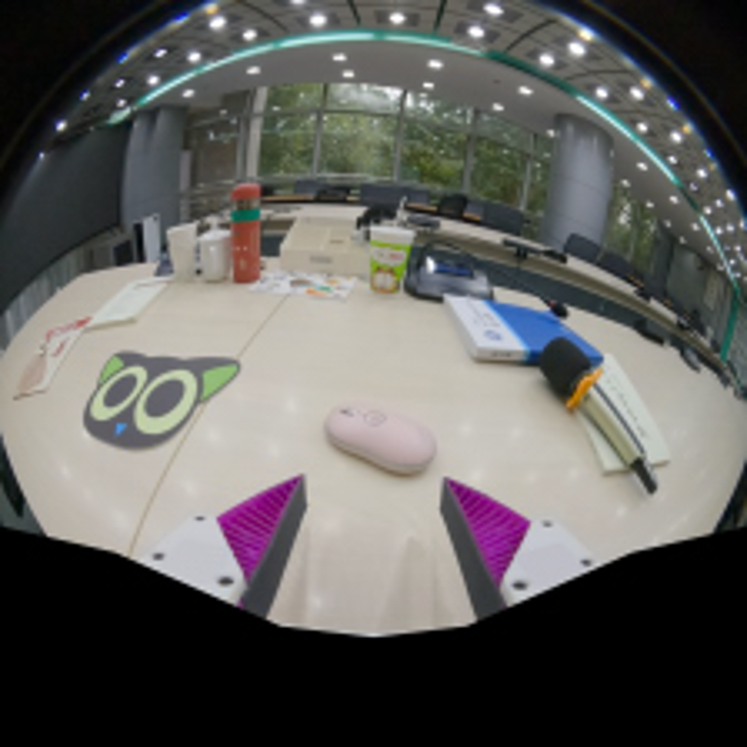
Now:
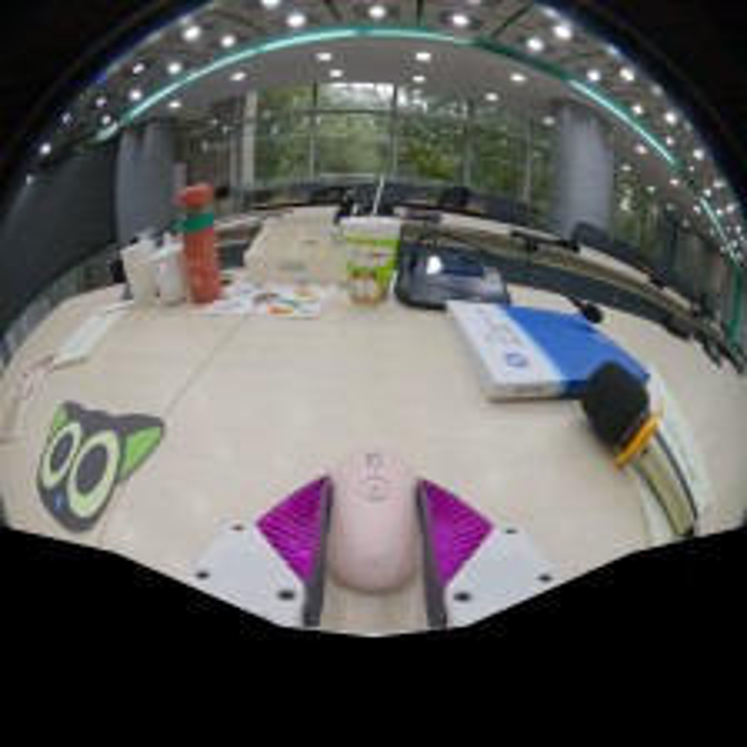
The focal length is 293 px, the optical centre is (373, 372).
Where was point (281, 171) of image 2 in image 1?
[283, 165]
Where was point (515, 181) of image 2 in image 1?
[513, 189]
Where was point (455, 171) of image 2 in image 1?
[455, 176]
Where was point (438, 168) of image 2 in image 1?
[438, 171]
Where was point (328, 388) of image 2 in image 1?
[363, 345]
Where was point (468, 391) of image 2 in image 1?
[458, 353]
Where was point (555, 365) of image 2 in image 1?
[521, 340]
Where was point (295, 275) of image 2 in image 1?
[323, 266]
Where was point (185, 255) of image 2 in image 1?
[232, 240]
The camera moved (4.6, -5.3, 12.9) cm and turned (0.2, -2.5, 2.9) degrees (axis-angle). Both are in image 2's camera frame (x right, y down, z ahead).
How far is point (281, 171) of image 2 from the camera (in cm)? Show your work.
Match in image 1: (283, 165)
Lens distortion: too large to triangulate
Estimated depth: about 389.1 cm
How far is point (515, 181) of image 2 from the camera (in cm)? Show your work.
Match in image 1: (513, 189)
Lens distortion: too large to triangulate
Estimated depth: about 388.9 cm
